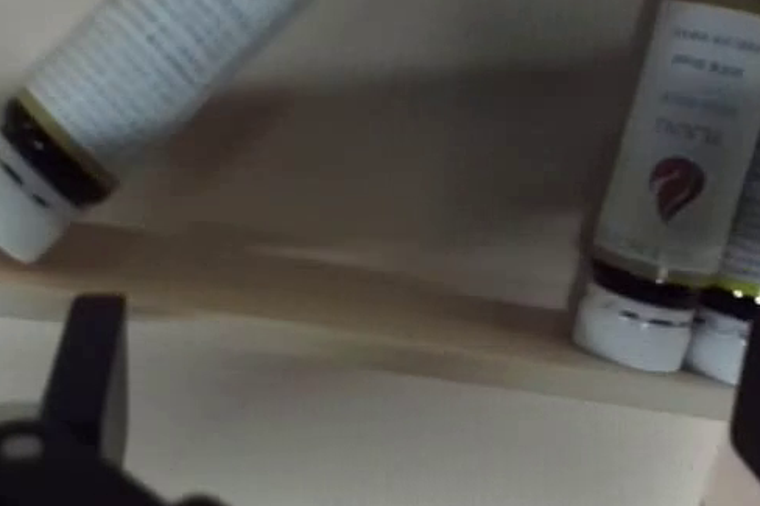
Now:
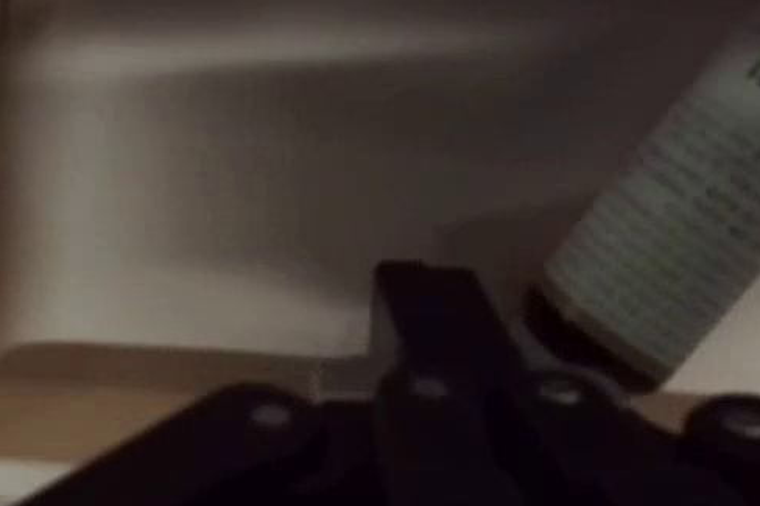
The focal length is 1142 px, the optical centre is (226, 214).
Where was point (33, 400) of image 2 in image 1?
out of view
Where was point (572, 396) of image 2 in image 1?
on the gripper
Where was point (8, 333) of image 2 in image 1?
out of view
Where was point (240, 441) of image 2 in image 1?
on the gripper
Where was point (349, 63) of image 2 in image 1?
out of view
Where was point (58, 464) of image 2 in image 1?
out of view
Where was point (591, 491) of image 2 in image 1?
on the gripper
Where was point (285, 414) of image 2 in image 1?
on the gripper
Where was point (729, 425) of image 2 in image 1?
on the gripper
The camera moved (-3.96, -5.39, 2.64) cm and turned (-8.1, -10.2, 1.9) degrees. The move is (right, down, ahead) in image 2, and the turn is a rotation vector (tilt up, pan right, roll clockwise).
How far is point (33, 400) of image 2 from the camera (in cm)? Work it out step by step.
Same point in image 1: out of view, so can't triangulate
Depth: about 17.1 cm
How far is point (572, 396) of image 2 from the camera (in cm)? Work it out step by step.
Same point in image 1: it moves with the camera, so can't triangulate
Depth: about 12.7 cm
